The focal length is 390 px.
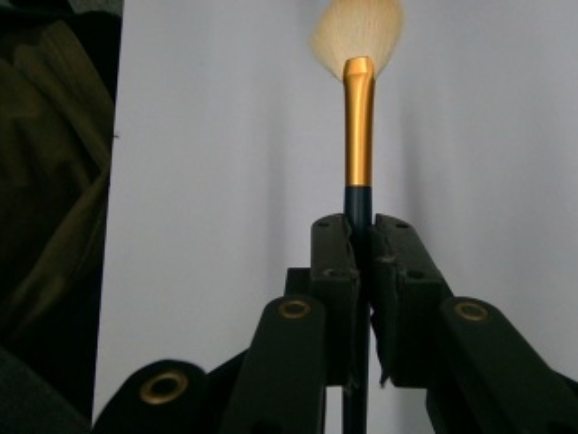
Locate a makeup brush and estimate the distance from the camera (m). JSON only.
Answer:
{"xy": [356, 136], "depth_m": 0.088}

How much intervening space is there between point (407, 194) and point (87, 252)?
0.214m

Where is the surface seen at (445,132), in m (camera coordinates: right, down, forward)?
(0.078, -0.042, 0.191)

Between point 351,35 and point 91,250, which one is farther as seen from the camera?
point 91,250

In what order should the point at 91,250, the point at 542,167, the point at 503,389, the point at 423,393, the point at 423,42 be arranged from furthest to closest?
the point at 91,250, the point at 423,42, the point at 542,167, the point at 423,393, the point at 503,389

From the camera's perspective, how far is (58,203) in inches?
10.50

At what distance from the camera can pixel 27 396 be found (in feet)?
0.852

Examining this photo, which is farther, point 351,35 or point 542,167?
point 542,167

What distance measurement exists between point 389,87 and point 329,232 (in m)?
0.140

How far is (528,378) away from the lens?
0.165ft

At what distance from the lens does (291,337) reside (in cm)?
6.1

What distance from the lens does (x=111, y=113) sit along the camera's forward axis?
0.303 meters

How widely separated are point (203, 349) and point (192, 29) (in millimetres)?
170

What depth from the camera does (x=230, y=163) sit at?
0.198 meters

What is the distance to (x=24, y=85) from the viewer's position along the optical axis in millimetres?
283

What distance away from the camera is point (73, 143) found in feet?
0.926

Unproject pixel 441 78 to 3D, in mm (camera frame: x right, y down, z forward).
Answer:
(80, -72, 199)

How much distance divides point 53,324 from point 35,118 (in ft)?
0.455
